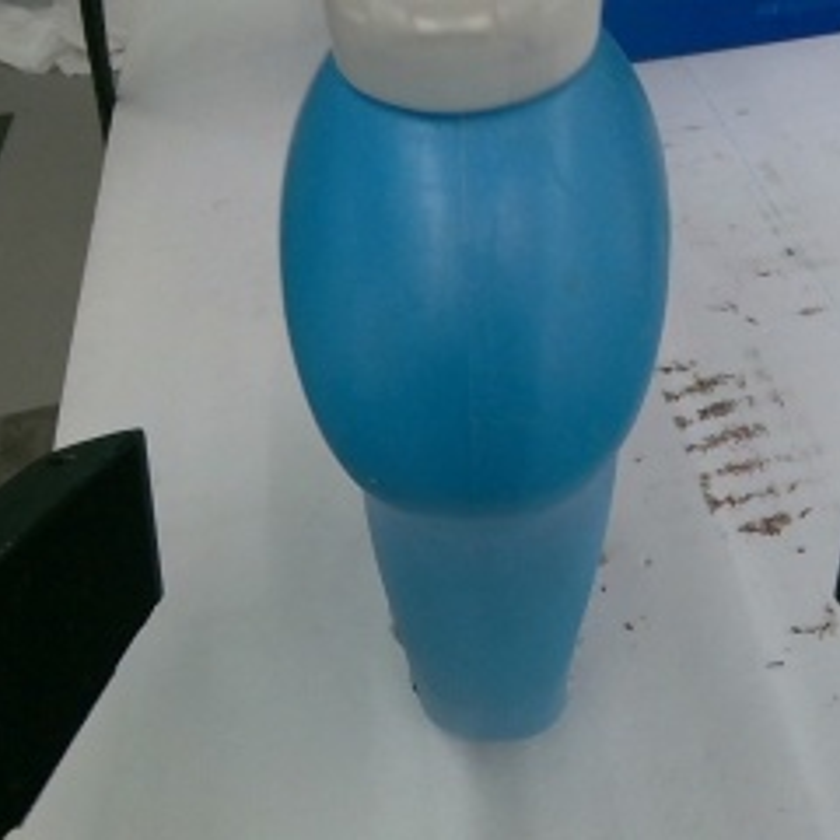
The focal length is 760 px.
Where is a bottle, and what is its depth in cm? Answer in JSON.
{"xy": [474, 351], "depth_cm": 8.7}
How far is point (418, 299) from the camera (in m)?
0.09
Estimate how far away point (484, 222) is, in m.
0.08
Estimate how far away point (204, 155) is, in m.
0.38
